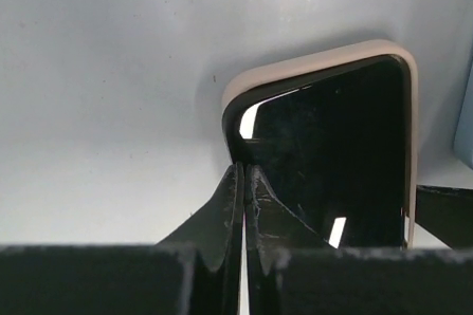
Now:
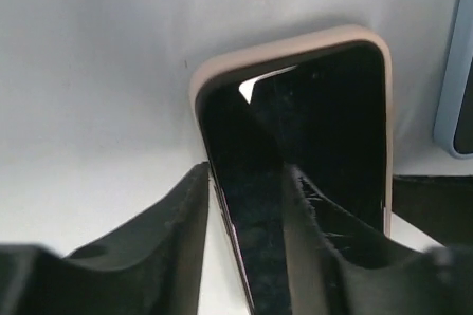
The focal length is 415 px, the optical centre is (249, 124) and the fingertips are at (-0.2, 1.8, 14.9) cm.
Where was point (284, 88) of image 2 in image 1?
[308, 103]
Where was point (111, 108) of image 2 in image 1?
[141, 120]
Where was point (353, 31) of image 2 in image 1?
[382, 45]
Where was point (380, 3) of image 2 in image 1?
[405, 19]
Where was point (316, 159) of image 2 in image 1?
[336, 171]
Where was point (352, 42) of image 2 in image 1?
[379, 59]
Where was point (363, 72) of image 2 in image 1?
[388, 88]
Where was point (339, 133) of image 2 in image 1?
[362, 147]
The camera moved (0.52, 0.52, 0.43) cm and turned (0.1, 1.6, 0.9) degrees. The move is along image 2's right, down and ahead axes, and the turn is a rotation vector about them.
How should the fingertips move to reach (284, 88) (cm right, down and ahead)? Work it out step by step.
Match in image 1: (308, 103)
Lens distortion: small
Without the rotation = (308, 103) rotated by (-0.1, -1.6, -0.9) degrees = (296, 103)
Shift in y = 103 − 88 = 15 px
Pixels from centre = 103 − 124 = -21 px
Depth = (focal length × move down − pixels from centre × move ahead) / shift = (415 × 0.52 − (-21) × 0.43) / 15 = (215.8 − (-9.03)) / 15 = 224.83 / 15 = 15.0 cm
Right of the camera = (x − centre x) × depth / focal length = (284 − 249) × 15.0 / 415 = 1.3 cm
Down from the camera = (y − centre y) × depth / focal length = (88 − 124) × 15.0 / 415 = -1.3 cm
Offset = (right, down, depth) − fingertips = (1.3, -1.3, 15.0) − (-0.2, 1.8, 14.9) = (1.5, -3.1, 0.1) cm
Between the fingers? no
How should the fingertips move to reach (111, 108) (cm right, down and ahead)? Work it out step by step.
Match in image 1: (141, 120)
Lens distortion: small, but the point shifts too little to triangulate reliably
Depth ≈ 14.6 cm
Right of the camera = (x − centre x) × depth / focal length = (111 − 249) × 14.6 / 415 = -4.9 cm
Down from the camera = (y − centre y) × depth / focal length = (108 − 124) × 14.6 / 415 = -0.6 cm
Offset = (right, down, depth) − fingertips = (-4.9, -0.6, 14.6) − (-0.2, 1.8, 14.9) = (-4.7, -2.4, -0.3) cm
Between the fingers? no
